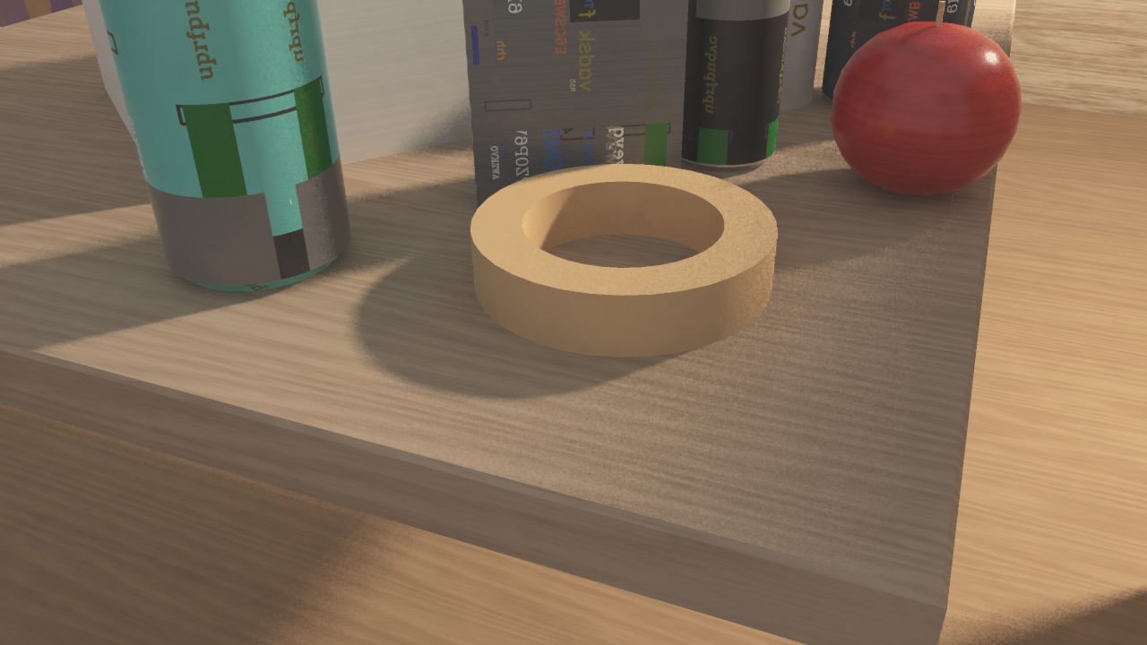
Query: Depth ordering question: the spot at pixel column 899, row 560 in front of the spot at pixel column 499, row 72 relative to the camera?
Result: yes
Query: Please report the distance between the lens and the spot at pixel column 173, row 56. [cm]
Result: The spot at pixel column 173, row 56 sits about 31.8 cm away.
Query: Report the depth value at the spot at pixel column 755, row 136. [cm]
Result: Depth: 45.6 cm.
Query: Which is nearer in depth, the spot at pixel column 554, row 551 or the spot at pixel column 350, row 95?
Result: That would be the spot at pixel column 554, row 551.
